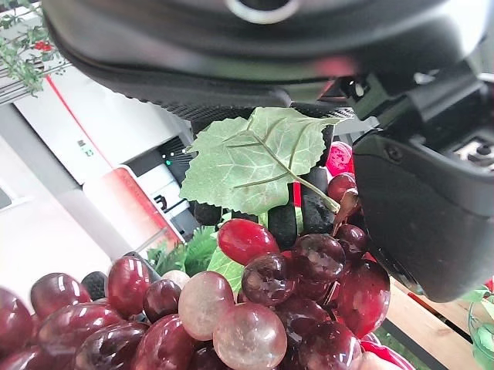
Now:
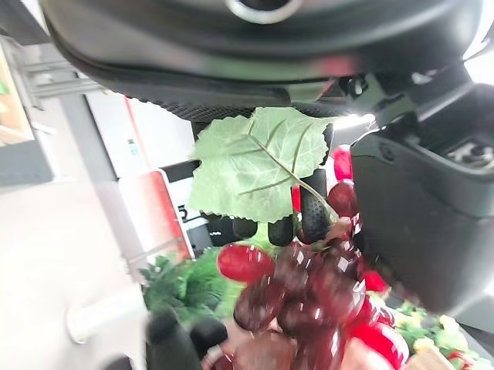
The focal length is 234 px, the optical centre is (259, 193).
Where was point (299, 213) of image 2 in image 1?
moved
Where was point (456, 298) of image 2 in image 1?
on the gripper
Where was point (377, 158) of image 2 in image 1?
on the gripper
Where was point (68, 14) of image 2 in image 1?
on the gripper
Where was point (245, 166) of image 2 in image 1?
moved
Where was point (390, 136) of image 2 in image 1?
on the gripper
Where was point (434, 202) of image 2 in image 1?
on the gripper
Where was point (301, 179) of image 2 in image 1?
moved
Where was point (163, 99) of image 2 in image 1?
on the gripper
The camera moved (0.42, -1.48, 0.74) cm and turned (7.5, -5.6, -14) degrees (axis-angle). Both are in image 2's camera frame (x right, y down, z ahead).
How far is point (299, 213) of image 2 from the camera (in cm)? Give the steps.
In image 1: it moved, so can't triangulate
Depth by eye ≈ 12.5 cm
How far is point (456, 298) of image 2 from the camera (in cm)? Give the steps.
In image 1: it moves with the camera, so can't triangulate
Depth by eye ≈ 7.5 cm
